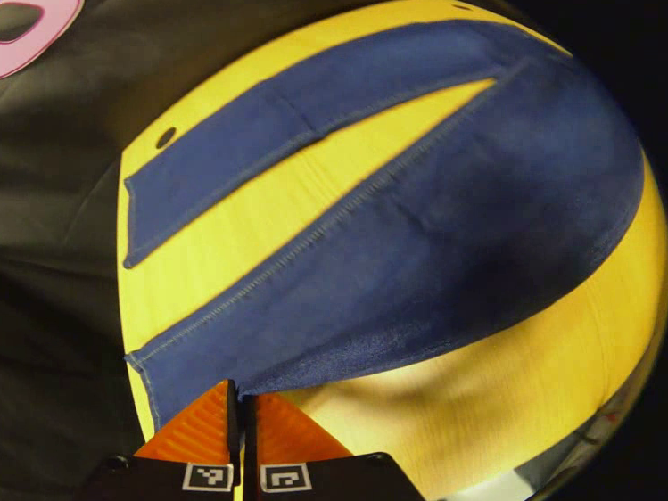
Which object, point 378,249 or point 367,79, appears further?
point 367,79

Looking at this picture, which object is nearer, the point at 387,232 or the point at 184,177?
the point at 387,232

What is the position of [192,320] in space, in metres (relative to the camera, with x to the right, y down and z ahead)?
(-0.115, 0.066, 0.207)

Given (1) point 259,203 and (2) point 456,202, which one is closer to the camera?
(2) point 456,202

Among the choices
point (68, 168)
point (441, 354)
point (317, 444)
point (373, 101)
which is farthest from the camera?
point (68, 168)

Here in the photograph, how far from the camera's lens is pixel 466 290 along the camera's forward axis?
0.155 metres

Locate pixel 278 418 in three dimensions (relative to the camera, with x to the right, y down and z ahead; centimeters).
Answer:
(-1.7, 7.5, 9.4)

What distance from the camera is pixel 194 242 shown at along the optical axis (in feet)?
0.823

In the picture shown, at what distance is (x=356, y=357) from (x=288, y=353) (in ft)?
0.147

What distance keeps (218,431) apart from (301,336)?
0.098m

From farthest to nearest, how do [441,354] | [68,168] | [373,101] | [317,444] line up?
[68,168]
[373,101]
[441,354]
[317,444]

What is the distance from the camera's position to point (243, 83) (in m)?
0.352

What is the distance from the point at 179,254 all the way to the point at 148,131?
370 millimetres

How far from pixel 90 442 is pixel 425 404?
19.98 inches

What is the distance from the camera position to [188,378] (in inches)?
7.27

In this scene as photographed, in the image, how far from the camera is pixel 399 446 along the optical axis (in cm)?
12.9

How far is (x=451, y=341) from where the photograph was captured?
14.7cm

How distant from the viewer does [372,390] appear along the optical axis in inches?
5.89

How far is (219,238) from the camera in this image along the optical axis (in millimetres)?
240

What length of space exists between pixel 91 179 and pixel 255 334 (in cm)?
55.9

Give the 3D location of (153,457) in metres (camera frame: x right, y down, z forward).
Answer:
(-0.048, 0.073, 0.052)

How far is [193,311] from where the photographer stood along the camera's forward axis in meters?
0.215

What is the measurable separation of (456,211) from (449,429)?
5.74 inches
